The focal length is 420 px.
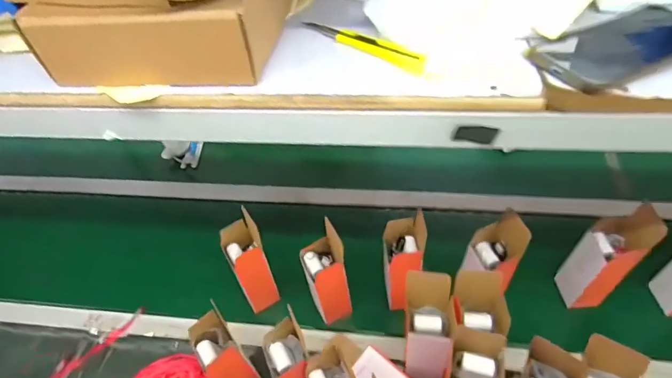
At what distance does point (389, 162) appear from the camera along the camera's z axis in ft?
4.07

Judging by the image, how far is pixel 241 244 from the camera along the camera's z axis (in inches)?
29.31

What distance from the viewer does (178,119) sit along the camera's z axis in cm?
42.7

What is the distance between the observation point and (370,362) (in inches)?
27.00

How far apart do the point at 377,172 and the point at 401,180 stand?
0.08 metres

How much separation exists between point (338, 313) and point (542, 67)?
0.57m

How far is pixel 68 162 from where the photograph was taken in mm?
1553

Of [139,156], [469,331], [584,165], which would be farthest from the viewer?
[139,156]

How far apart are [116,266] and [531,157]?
45.98 inches

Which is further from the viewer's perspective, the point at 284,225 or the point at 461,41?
the point at 284,225

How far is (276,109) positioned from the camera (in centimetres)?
38.0

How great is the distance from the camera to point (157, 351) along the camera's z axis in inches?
31.61

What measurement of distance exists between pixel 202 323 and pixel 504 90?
0.51 m

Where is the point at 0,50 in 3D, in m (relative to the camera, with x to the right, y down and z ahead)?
(-0.378, -0.155, 0.469)

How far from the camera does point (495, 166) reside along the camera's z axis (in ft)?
3.71

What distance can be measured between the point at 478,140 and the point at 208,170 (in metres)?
0.89

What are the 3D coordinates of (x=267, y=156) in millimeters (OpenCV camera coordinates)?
(-198, -94, 1211)

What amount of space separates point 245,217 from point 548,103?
20.72 inches

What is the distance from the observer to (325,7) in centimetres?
47.2

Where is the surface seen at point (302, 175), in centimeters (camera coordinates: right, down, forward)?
(-10.1, -4.0, 125.8)

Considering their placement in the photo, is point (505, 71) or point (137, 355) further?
point (137, 355)

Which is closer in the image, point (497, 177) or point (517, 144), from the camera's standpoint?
point (517, 144)

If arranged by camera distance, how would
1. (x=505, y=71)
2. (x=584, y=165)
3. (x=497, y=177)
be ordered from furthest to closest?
(x=497, y=177) > (x=584, y=165) > (x=505, y=71)
